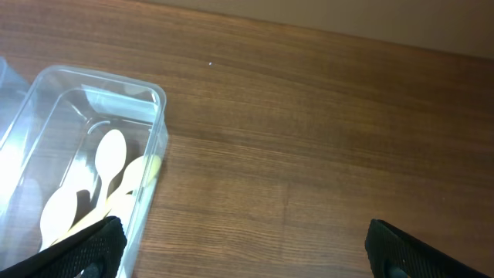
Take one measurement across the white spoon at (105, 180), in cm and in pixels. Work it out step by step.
Actual size: about 10.0 cm
Edges: (99, 210), (116, 130)
Size in pixels = sqrt((116 - 99)^2 + (210 - 130)^2) = 82 px
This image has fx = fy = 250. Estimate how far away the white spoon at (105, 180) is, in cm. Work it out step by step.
Depth = focal length * actual size / size in pixels = 250 * 10.0 / 82 = 30.5 cm
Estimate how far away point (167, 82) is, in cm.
38.3
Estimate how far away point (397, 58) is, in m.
0.46
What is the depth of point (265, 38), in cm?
43.6
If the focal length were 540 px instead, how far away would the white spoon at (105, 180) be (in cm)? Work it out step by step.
Depth = focal length * actual size / size in pixels = 540 * 10.0 / 82 = 65.9 cm
